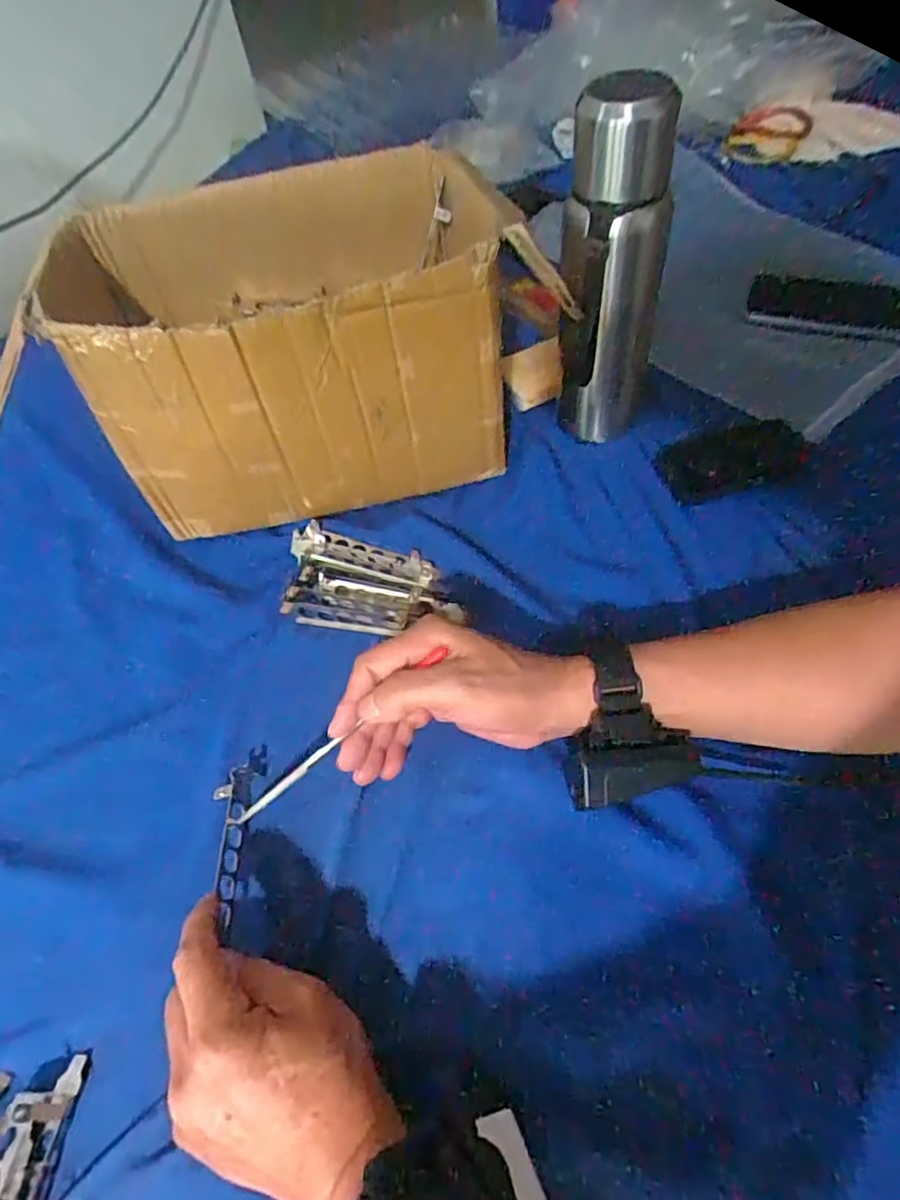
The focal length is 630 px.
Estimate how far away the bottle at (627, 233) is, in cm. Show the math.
Opposite edges: (631, 68), (594, 442)
Actual size ≈ 28.1 cm
Apparent size = sqrt((631 - 594)^2 + (442 - 68)^2) = 376 px
Depth = focal length * actual size / apparent size = 630 * 28.1 / 376 = 47.1 cm
